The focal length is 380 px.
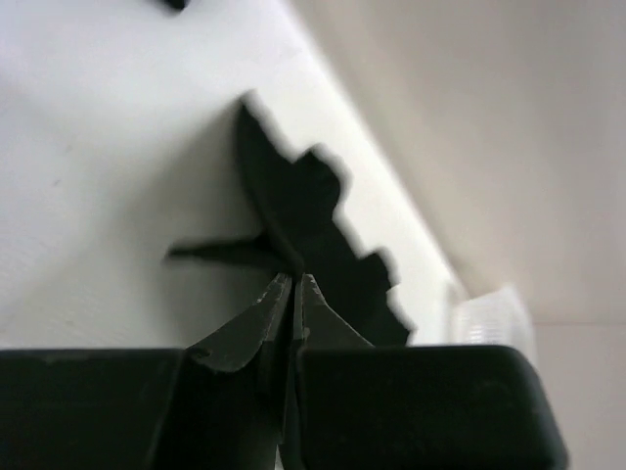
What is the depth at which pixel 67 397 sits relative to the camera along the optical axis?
3.1 cm

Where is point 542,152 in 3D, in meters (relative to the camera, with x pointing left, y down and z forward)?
(-0.346, -0.129, 0.552)

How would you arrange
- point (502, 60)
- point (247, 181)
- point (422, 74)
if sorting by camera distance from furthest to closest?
point (422, 74)
point (502, 60)
point (247, 181)

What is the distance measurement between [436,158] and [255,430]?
24.48 inches

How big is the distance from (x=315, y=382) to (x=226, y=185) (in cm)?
33.3

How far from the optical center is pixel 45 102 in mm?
239

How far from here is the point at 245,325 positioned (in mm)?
91

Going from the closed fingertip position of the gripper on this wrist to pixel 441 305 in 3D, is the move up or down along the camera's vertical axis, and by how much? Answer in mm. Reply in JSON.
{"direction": "down", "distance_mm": 112}

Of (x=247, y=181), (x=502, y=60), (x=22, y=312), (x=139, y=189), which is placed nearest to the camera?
(x=22, y=312)

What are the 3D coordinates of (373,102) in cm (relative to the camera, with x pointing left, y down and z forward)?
(-10.2, -20.8, 57.2)

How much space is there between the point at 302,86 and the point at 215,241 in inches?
9.89

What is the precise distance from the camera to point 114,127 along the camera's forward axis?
0.895 feet

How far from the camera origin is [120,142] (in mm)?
275

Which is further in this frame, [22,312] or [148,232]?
[148,232]

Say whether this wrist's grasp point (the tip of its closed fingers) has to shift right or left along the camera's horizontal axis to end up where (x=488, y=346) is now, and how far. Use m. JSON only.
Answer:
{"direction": "right", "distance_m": 0.021}

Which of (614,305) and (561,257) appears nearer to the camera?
(561,257)

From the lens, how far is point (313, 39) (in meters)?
0.510

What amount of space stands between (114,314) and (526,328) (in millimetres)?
920

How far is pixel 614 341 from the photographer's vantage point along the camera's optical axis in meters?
0.811

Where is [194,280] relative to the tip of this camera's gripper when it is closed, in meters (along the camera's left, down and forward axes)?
(0.085, 0.016, 0.158)

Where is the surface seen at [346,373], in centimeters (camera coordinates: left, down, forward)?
(-0.3, 1.1, 3.1)

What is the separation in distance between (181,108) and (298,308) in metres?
0.274

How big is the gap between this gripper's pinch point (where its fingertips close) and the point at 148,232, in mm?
175

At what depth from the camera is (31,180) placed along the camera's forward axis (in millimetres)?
227

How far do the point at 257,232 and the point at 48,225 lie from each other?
179 mm

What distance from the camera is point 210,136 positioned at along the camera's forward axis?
1.126 ft
